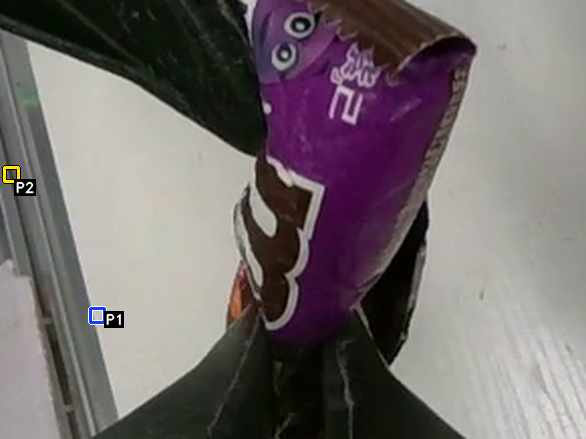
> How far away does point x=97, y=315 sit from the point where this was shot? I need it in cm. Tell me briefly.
That's 40.9 cm.
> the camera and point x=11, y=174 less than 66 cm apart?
Yes.
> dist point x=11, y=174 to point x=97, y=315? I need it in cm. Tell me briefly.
Approximately 10.8 cm.
